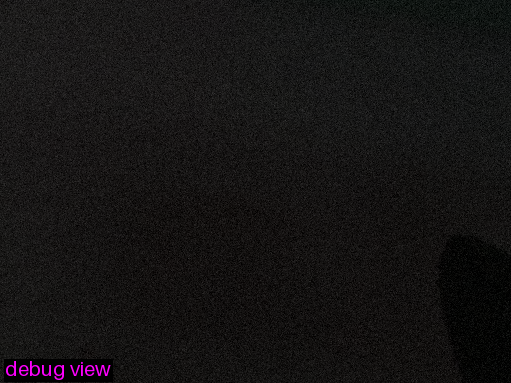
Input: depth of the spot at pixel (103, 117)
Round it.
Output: 22 centimetres
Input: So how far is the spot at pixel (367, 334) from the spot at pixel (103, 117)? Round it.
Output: 9 centimetres
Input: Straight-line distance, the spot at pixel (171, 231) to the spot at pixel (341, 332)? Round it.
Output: 5 centimetres
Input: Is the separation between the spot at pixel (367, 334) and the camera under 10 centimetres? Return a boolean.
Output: false
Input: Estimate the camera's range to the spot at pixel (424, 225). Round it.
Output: 21 centimetres
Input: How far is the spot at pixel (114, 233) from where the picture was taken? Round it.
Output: 20 centimetres
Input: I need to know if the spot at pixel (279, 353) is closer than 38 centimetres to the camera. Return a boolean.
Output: true
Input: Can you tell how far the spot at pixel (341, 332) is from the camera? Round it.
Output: 20 centimetres
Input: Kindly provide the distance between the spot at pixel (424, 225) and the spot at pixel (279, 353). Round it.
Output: 5 centimetres
